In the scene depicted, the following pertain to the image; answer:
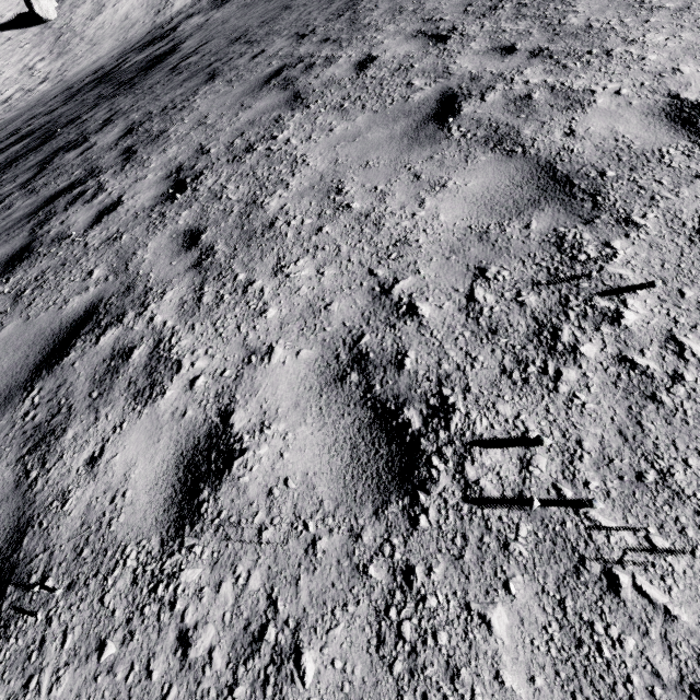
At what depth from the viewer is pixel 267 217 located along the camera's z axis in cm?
318

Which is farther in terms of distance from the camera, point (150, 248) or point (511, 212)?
point (150, 248)

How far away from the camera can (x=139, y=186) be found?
15.1ft

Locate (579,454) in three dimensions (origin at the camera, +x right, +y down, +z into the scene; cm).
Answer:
(99, 45, 151)

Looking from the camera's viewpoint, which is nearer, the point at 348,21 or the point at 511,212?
the point at 511,212

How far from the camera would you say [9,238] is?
15.7ft

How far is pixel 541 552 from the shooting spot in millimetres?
1347

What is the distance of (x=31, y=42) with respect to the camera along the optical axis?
29203mm

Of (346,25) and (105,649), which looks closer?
(105,649)

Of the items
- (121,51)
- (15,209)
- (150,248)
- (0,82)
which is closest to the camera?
(150,248)

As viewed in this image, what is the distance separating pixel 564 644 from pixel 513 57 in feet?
16.7

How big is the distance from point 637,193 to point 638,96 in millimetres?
1303

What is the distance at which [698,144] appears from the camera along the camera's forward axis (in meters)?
2.39

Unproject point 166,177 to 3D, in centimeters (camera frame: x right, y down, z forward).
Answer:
(-236, -221, 450)

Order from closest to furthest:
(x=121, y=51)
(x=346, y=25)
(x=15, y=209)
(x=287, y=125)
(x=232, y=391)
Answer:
(x=232, y=391) → (x=287, y=125) → (x=15, y=209) → (x=346, y=25) → (x=121, y=51)

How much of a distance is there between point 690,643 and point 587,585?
0.95 ft

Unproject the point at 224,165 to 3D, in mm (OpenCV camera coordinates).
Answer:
(-1494, -2199, 4176)

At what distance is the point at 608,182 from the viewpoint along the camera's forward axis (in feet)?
7.85

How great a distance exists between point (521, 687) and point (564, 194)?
2701 mm

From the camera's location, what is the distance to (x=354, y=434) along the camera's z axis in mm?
1798

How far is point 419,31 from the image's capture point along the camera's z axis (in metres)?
5.27

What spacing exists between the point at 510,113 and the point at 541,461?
10.4 feet

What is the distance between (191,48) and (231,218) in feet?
44.3
